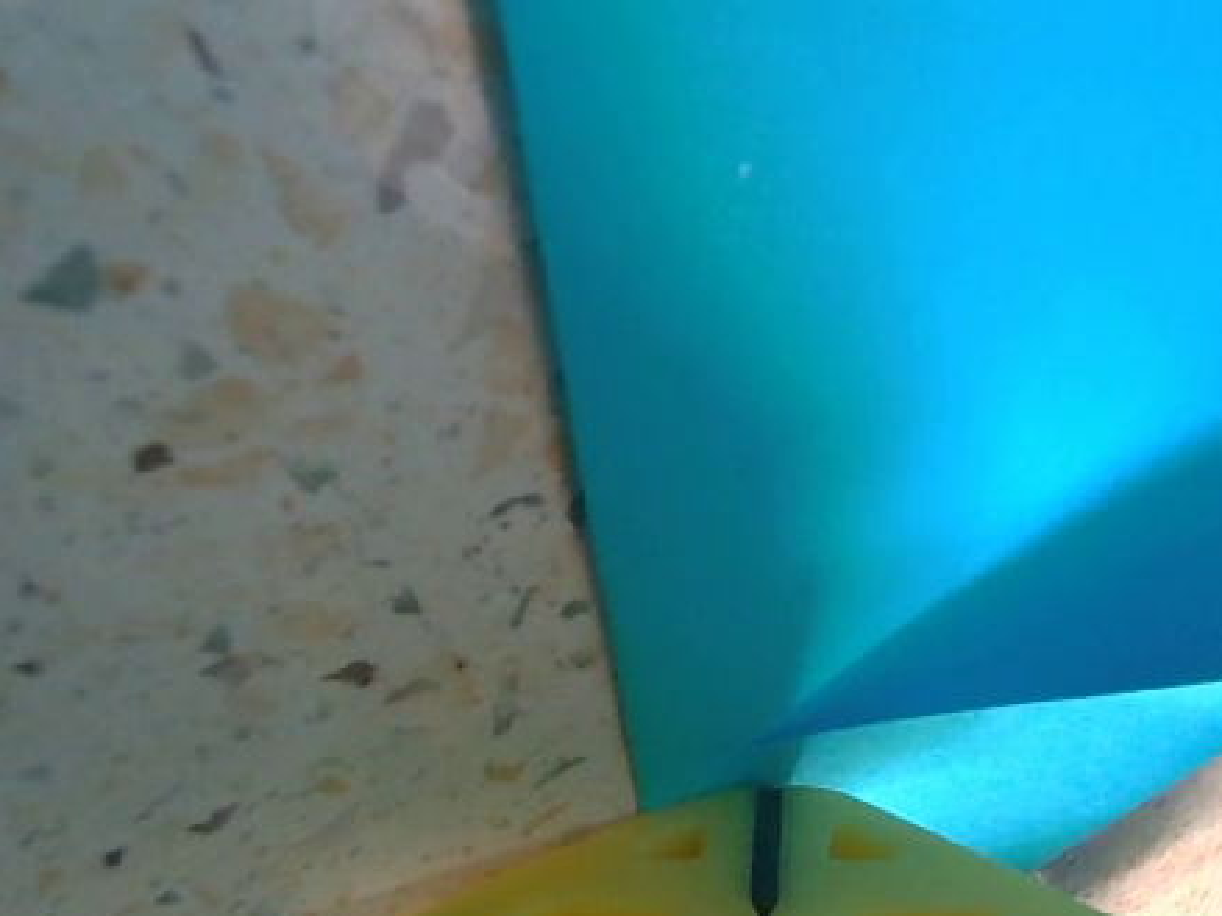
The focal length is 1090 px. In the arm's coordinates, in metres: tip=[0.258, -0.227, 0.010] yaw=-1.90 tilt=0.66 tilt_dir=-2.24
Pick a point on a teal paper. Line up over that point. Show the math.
Teal paper: at (1039, 168)
Going straight down, the gripper lands at: (750, 822)
Gap right in the image ≈ 0.023 m
Gap up in the image ≈ 0.056 m
Image right, in the arm's axes = (cos(yaw), sin(yaw)) = (cos(-1.90), sin(-1.90)) = (-0.323, -0.946)
Image up, in the arm's axes = (-sin(yaw), cos(yaw)) = (0.946, -0.323)
Move = gap right × image right + gap up × image up = 0.023 × (-0.323, -0.946) + 0.056 × (0.946, -0.323) = (0.046, -0.040) m
Target = tip + move = (0.258, -0.227) + (0.046, -0.040) = (0.304, -0.267) m
Distance to move = √(0.046² + (-0.040)²) = 0.061 m
Lined up already (within 0.02 m)? 0.061 ≥ 0.02, so no
